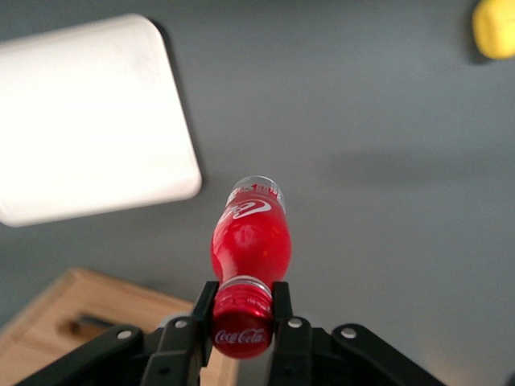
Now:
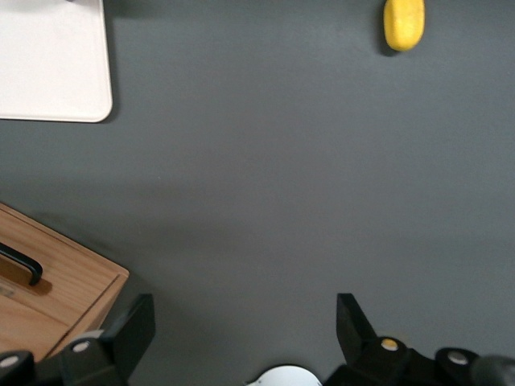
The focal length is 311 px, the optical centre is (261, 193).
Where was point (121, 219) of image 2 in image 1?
hidden
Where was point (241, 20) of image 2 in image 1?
[316, 67]
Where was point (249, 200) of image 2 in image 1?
[349, 239]
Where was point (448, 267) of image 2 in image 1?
out of view
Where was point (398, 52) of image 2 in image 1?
[497, 57]
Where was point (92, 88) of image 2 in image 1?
[179, 167]
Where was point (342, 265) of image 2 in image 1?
[453, 281]
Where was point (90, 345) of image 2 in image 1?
on the gripper
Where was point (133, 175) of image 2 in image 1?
hidden
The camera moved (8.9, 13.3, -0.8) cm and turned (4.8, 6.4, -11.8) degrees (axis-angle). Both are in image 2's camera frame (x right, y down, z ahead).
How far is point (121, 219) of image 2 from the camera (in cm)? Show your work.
In image 1: hidden, so can't triangulate
Depth by eye ≈ 55.3 cm
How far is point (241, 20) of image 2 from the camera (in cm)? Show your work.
In image 1: (316, 67)
Lens distortion: small
With the camera's turn undone = (316, 67) rotated by (-4.8, -6.4, 11.8) degrees = (301, 108)
Shift in y = 108 − 20 = 88 px
Pixels from centre = 108 − 193 = -85 px
Depth = (focal length × move down − pixels from centre × move ahead) ÷ shift = (311 × 13.3 − (-85) × (-0.8)) ÷ 88 = (4136.3 − 68) ÷ 88 = 4068.3 ÷ 88 = 46.2 cm
